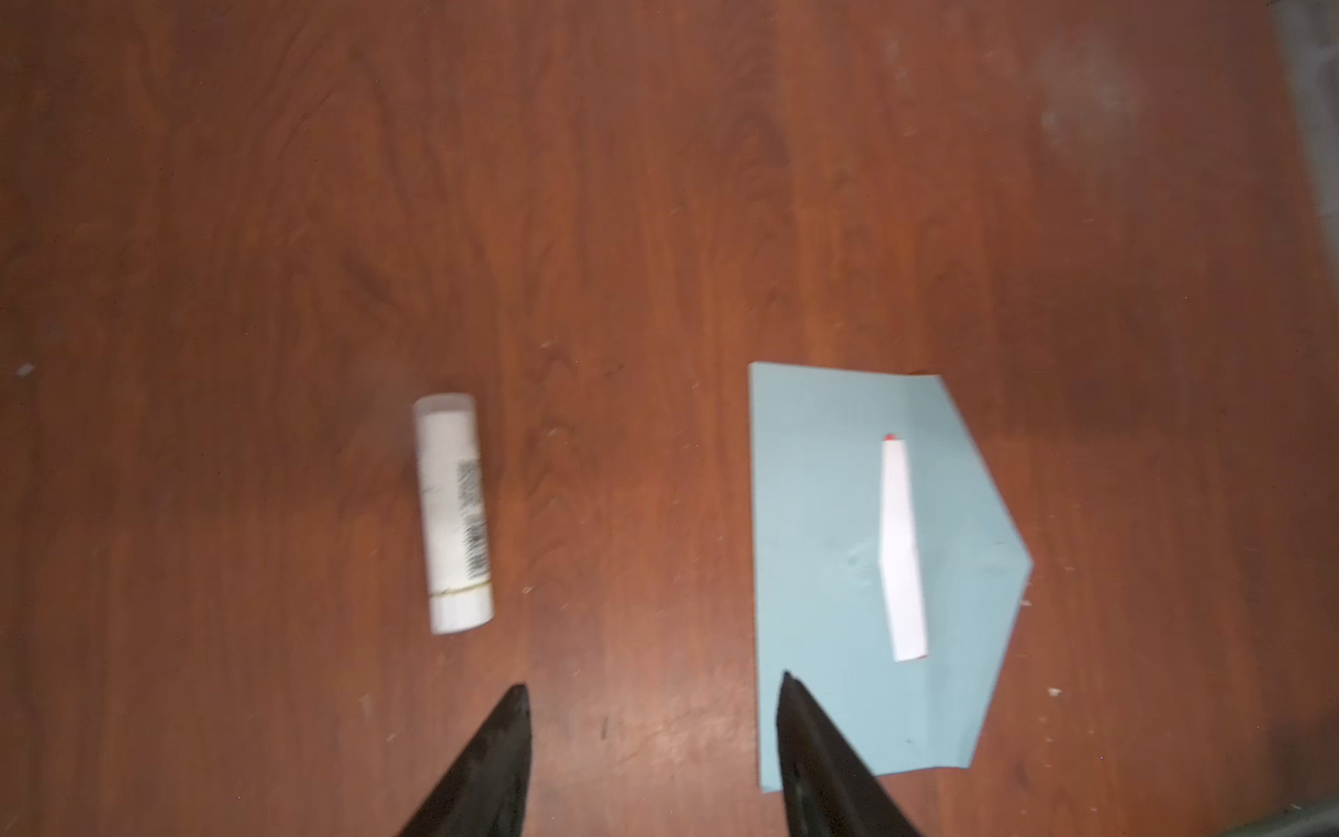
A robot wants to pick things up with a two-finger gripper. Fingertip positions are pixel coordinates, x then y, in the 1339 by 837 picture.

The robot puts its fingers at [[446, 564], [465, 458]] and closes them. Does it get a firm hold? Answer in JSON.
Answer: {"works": false, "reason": "too_narrow"}

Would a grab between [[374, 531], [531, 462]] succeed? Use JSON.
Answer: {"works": true}

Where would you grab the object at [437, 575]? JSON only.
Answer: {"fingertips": [[402, 518], [507, 502]]}

